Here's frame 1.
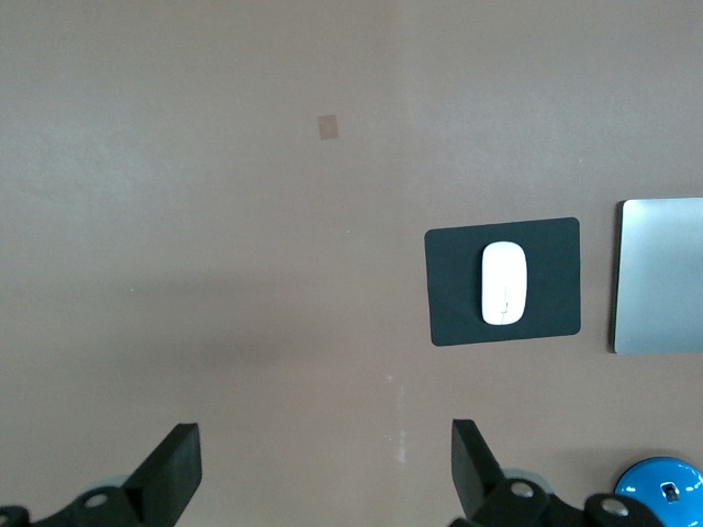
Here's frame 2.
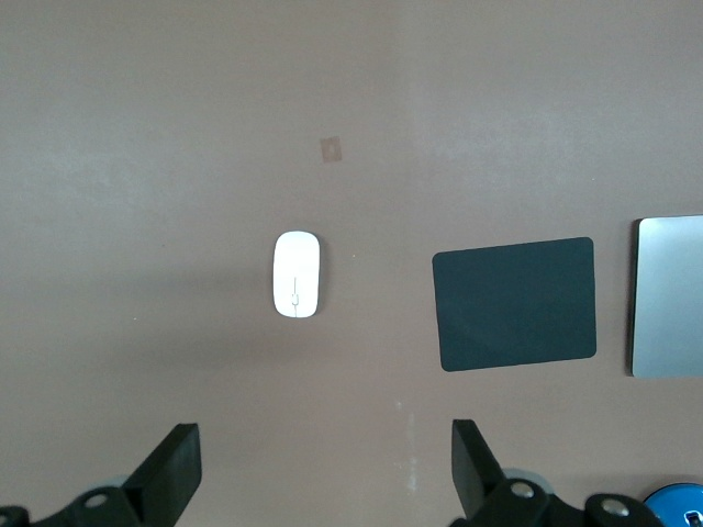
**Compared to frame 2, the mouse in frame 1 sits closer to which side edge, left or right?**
right

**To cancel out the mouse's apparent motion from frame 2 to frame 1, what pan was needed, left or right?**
right

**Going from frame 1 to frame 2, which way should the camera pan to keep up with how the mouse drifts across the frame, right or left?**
left

